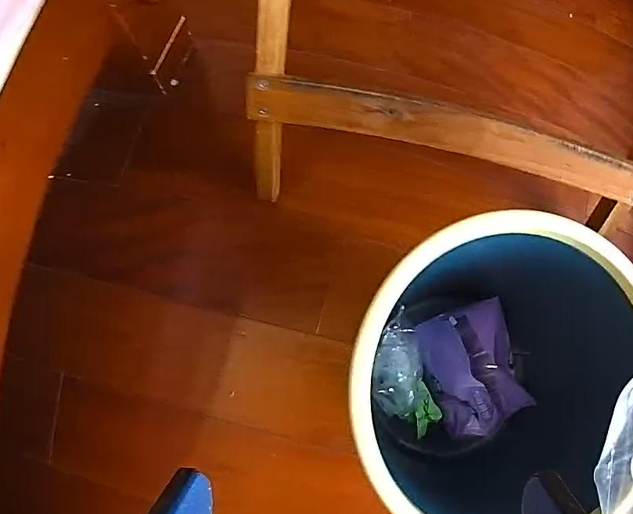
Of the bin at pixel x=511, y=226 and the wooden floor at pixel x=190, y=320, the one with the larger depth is the wooden floor.
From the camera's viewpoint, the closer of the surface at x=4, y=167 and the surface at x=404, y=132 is the surface at x=4, y=167.
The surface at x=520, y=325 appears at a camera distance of 49.2 cm.
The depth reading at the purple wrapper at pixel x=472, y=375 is 47.2 cm.
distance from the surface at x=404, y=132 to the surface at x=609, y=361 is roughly 28.4 cm
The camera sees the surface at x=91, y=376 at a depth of 53.7 cm.
